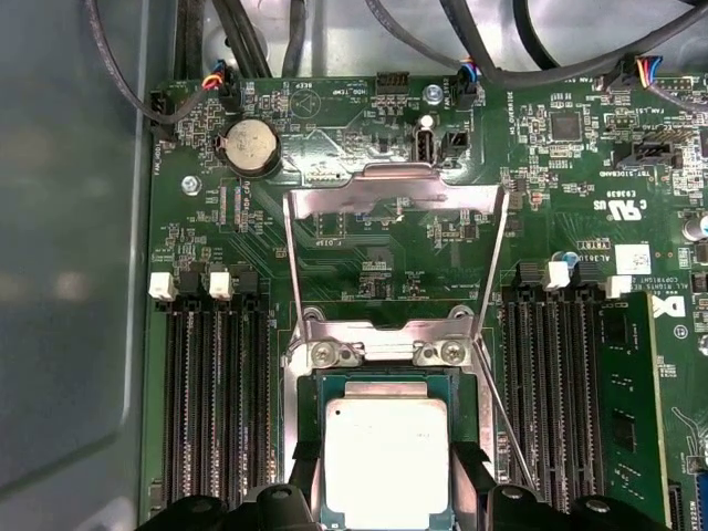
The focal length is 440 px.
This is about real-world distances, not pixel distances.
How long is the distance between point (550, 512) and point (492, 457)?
64mm

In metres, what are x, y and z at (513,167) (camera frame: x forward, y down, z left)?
(0.169, -0.040, -0.063)

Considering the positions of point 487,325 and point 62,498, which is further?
point 487,325

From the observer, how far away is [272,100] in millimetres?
173

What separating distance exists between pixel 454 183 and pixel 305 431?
0.108 meters

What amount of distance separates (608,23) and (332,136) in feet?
0.437

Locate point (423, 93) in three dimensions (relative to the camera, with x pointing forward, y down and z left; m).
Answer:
(0.171, -0.070, -0.028)

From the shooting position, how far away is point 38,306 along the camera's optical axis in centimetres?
11.3

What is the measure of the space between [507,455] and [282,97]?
159mm

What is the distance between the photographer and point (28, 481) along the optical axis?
108 mm

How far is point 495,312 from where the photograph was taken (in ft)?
0.536

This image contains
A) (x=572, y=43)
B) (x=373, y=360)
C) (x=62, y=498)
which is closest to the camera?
(x=62, y=498)

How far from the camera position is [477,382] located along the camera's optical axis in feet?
0.520

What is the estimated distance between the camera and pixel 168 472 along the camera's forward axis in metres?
0.157

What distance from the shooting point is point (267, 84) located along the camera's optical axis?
0.568ft

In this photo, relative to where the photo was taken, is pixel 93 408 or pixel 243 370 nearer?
pixel 93 408

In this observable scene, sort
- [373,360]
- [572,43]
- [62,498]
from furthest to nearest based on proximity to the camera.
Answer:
[572,43] > [373,360] > [62,498]

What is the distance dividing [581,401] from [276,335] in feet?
0.371

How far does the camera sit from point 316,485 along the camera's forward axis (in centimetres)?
12.6

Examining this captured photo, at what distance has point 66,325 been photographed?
12.5 centimetres

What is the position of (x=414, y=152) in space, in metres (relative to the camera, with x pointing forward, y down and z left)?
(0.162, -0.044, -0.023)

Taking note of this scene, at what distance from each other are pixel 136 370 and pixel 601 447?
16.9cm

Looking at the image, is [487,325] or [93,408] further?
[487,325]
